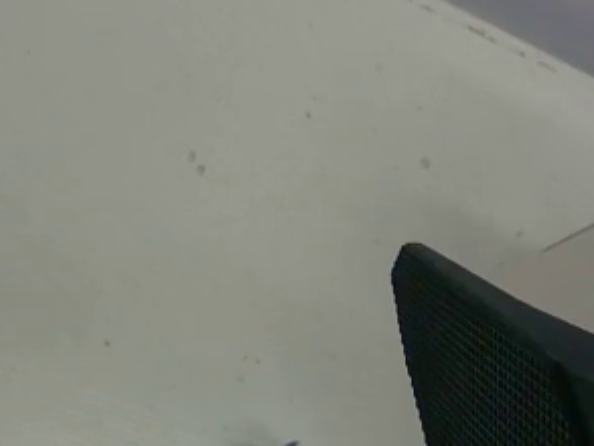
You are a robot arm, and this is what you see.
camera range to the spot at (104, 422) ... 44 cm
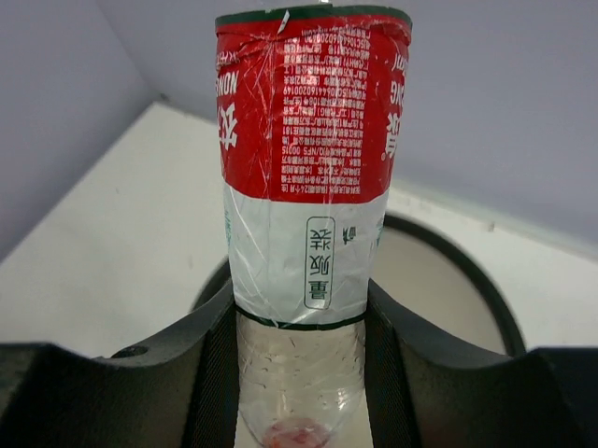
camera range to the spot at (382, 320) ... 9 cm
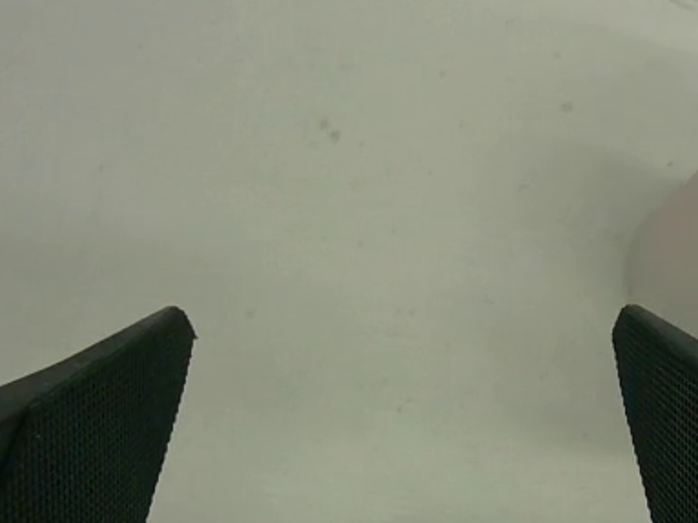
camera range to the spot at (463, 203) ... 46 cm
